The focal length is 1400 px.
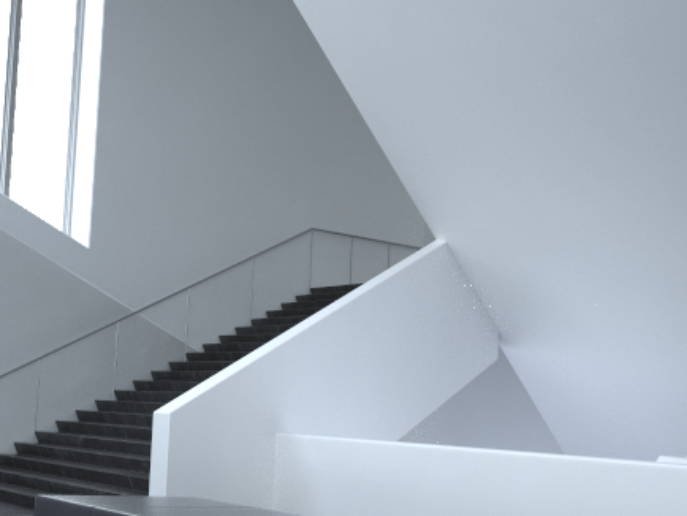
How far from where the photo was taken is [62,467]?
1800 cm

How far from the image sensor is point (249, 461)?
49.9ft

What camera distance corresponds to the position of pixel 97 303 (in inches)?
862

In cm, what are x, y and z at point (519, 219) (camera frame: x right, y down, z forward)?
(207, -46, 1677)

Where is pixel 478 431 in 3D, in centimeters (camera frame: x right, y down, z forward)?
(250, 322, 2642)

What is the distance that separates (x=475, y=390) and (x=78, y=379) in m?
8.30

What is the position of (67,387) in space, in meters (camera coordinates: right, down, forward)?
(-4.25, 1.99, 21.38)

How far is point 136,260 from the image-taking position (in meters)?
22.6

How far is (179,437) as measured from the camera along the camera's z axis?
14217mm

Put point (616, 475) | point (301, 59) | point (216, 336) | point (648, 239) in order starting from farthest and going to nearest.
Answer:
point (301, 59) → point (216, 336) → point (648, 239) → point (616, 475)

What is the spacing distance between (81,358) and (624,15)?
12.1 meters

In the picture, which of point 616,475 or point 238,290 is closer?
point 616,475

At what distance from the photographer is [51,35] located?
22171 millimetres

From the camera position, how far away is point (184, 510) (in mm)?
10460

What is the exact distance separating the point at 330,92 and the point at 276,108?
1.55 m

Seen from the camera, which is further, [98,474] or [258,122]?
[258,122]

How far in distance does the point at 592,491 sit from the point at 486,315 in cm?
871

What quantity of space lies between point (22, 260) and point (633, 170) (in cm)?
1035

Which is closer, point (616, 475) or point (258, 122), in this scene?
point (616, 475)

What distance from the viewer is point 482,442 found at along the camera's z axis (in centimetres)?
2631

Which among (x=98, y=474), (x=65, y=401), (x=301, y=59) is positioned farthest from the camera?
(x=301, y=59)

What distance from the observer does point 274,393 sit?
15.6m

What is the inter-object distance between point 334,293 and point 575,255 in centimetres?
838
